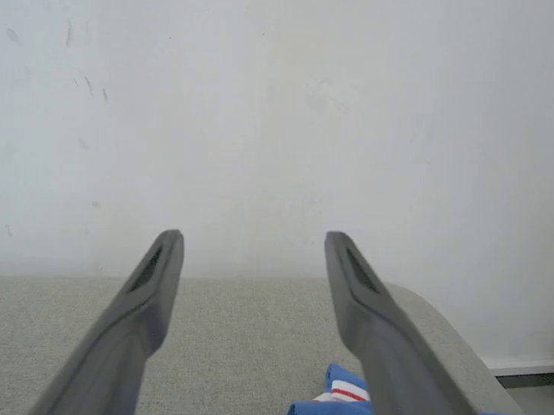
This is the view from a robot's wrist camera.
- How far back from the lens is pixel <315, 13>? Tell me briefly.
- That's 42.2cm.
- Find out if pixel <352, 23> is farther than 20cm from the camera
- yes
- Pixel <136, 34> closer than 20cm to the lens?
- no
- How far is pixel <468, 124> from me, looking through this camera? Tell me briefly.
- Its depth is about 51.2cm.
- Pixel <462, 29> or pixel <316, 265>: which one is nearer the camera? Tell me briefly.
- Pixel <462, 29> is in front.
- Pixel <239, 262> is how far from the camera? Tell me briefly.
- It's about 57.4cm away.
